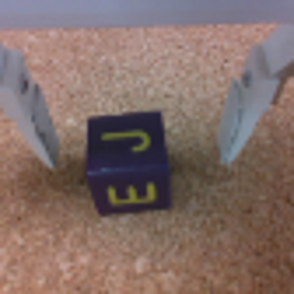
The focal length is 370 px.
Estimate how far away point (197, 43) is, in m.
0.26
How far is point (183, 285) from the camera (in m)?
0.15
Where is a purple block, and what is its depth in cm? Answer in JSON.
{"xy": [127, 166], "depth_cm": 15.2}
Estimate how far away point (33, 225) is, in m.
0.17
